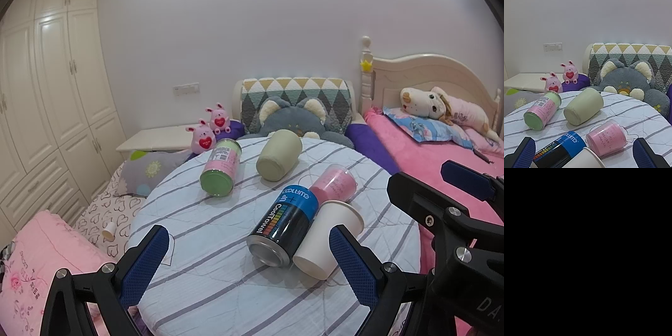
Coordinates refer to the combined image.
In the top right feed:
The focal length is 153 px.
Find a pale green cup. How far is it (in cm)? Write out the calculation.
Position in the image: (584, 106)
Edges: (567, 120), (600, 93)
Span in pixels = sqrt((600 - 567)**2 + (120 - 93)**2) = 43 px
Real span ~ 11.8 cm
Distance = focal length * real span / span in pixels = 153 * 11.8 / 43 = 42.0 cm
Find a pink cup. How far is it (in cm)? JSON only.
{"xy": [607, 139], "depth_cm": 28.6}
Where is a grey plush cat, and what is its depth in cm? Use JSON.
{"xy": [625, 84], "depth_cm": 91.7}
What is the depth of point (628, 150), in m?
0.308
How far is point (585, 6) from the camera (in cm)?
111.3
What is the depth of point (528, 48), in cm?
158.3
